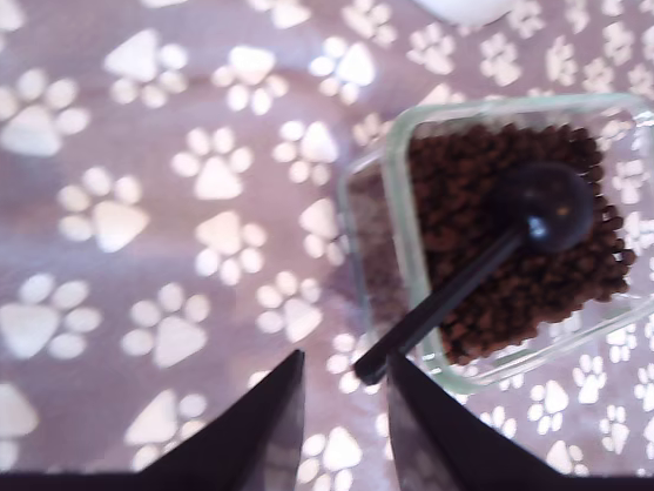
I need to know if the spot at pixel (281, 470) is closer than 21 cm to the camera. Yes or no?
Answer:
yes
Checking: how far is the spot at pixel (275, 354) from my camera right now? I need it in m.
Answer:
0.24
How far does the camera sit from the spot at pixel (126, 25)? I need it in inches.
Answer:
9
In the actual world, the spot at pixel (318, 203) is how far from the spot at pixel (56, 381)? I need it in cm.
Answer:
13
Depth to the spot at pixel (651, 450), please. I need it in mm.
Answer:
364
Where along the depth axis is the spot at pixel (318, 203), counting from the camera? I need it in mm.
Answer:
255
